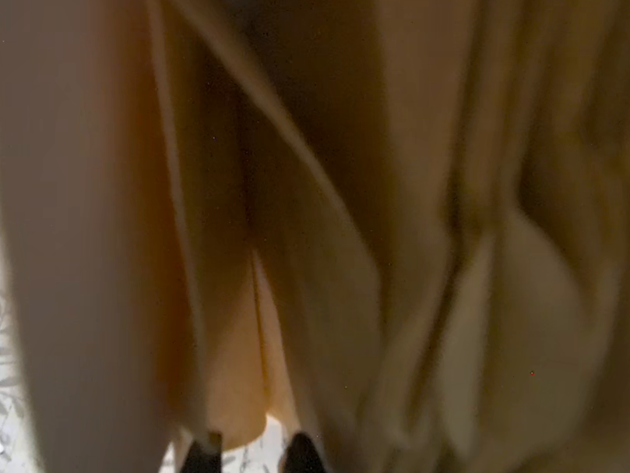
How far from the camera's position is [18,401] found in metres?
0.143

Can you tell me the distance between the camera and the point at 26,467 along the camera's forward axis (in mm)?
147

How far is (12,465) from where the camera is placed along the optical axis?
147 mm

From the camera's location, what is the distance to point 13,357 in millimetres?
140
